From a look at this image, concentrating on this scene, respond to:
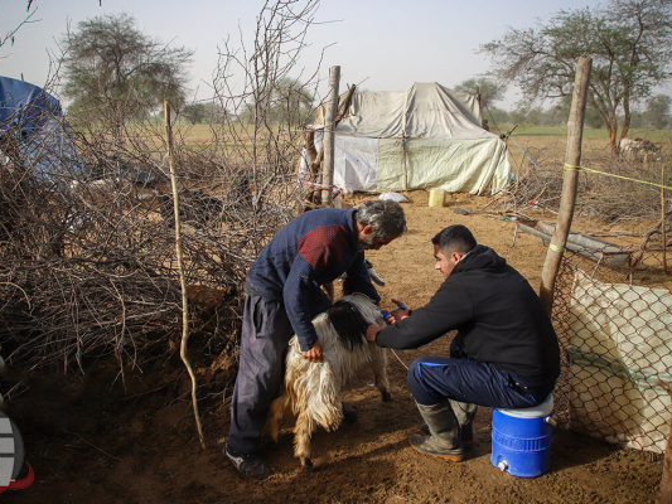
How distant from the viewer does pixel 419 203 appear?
1277 cm

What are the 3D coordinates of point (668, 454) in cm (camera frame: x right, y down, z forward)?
(160, 97, 219)

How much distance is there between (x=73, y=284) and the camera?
11.0 feet

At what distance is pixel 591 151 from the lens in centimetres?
1398

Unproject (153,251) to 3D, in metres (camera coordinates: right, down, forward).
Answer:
(-1.44, 0.00, 3.65)

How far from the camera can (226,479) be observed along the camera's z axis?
2700 millimetres

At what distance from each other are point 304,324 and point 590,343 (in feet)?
5.94

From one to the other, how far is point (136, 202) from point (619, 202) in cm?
920

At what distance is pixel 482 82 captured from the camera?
34.3 meters

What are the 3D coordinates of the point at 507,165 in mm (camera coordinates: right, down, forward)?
(4920, -2474, 13125)

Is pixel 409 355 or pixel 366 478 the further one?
pixel 409 355

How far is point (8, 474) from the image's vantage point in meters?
2.44

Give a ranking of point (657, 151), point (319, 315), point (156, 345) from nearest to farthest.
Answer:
1. point (319, 315)
2. point (156, 345)
3. point (657, 151)

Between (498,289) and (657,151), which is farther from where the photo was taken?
(657,151)

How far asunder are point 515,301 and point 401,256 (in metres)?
5.14

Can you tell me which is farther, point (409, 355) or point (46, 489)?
point (409, 355)

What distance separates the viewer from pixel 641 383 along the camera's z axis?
2713mm

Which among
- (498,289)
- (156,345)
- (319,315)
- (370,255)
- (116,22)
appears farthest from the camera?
(116,22)

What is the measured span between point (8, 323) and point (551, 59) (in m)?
20.4

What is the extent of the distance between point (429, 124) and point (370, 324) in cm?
1223

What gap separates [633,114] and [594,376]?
60.7 ft

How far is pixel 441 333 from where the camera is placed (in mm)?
2467

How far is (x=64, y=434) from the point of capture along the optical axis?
9.70 ft
